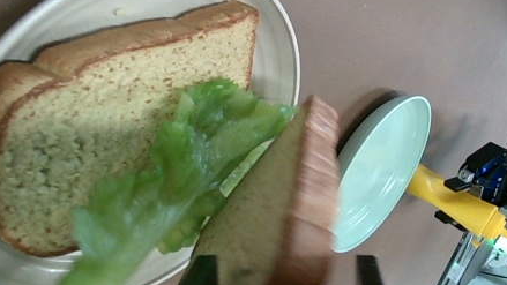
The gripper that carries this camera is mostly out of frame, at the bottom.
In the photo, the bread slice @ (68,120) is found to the left of the gripper.
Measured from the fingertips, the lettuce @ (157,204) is 7.7 cm away.
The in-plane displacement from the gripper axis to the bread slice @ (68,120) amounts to 9.1 cm left and 5.6 cm up.
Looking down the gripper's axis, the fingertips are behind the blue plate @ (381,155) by 37.0 cm.
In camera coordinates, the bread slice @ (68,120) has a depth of 18.2 cm.
